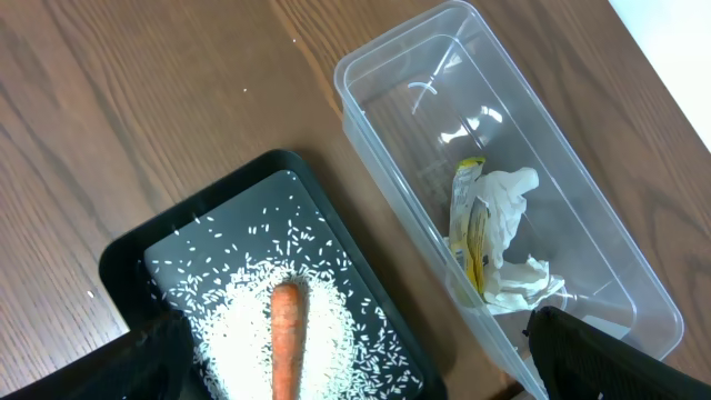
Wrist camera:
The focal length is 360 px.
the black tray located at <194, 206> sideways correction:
left: 143 mm
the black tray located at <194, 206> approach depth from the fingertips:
210 mm
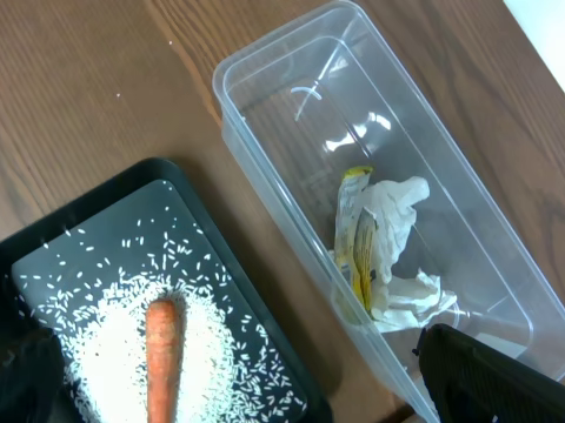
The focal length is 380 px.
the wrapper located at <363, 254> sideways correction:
right: 96 mm
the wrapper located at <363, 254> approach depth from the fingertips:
178 mm
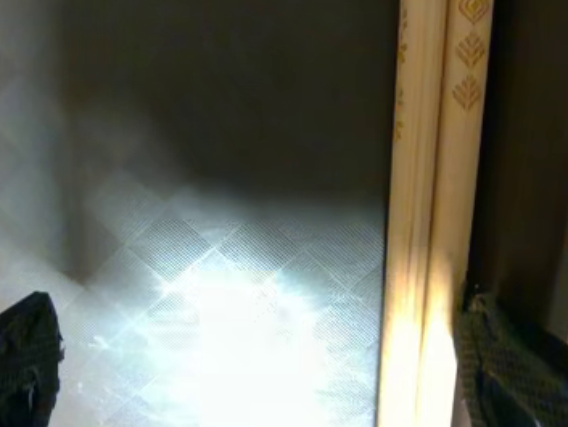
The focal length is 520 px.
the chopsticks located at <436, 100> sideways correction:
right: 33 mm
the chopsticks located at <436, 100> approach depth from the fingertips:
14 mm
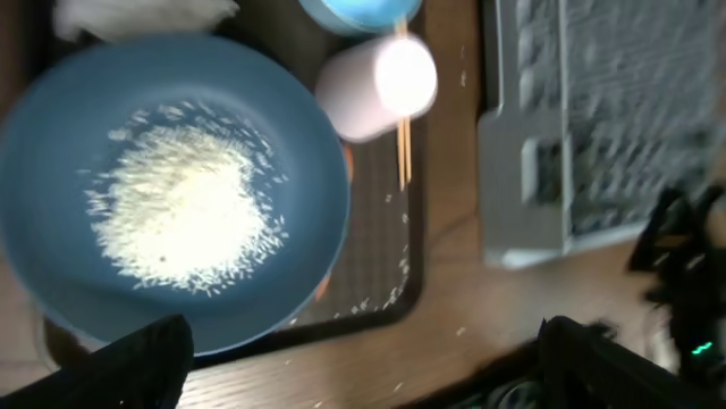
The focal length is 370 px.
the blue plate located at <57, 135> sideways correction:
left: 185 mm
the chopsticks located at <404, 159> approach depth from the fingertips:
273 mm
